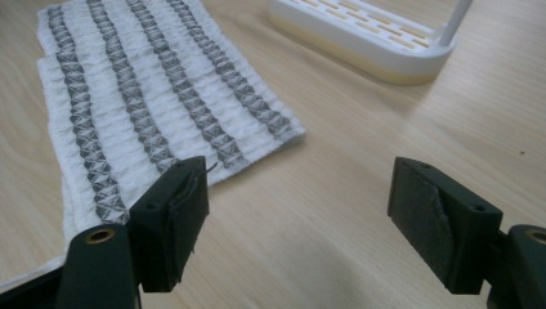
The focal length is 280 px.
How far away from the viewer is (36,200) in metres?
0.158

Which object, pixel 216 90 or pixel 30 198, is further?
pixel 216 90

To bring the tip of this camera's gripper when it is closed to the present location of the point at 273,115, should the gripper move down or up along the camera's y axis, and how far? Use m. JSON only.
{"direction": "up", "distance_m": 0.033}

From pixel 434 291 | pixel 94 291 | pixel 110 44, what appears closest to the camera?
pixel 94 291

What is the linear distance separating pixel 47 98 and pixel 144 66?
73 millimetres

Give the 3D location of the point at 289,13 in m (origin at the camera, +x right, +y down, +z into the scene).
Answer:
(0.014, -0.120, 0.238)

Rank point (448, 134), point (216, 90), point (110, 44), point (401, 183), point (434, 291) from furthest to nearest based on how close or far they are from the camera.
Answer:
point (110, 44) → point (216, 90) → point (448, 134) → point (434, 291) → point (401, 183)

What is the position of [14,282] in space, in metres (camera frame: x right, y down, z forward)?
(-0.123, 0.061, 0.133)

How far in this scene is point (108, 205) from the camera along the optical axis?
6.10 inches

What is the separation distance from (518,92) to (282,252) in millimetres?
212

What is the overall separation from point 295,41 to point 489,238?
8.53 inches

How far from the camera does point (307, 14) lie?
0.745 ft

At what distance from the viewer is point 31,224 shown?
0.150 metres

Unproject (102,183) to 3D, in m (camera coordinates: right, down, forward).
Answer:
(-0.100, 0.017, 0.163)

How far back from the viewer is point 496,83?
21.2 cm

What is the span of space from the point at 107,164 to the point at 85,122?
0.139 ft

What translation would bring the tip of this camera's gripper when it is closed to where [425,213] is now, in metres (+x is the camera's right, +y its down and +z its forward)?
(0.035, 0.010, -0.032)

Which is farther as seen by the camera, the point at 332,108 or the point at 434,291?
the point at 332,108

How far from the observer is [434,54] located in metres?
0.191

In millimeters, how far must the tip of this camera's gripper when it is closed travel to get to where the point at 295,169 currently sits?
57

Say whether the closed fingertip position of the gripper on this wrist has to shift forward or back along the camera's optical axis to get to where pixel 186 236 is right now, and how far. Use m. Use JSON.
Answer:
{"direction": "back", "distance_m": 0.035}

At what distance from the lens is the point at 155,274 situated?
6.8 centimetres

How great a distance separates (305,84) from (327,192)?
0.301 feet

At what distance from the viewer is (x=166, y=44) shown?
24.0cm

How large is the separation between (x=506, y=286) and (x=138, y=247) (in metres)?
0.084

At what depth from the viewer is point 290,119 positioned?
18.6cm

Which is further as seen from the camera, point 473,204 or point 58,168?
point 58,168
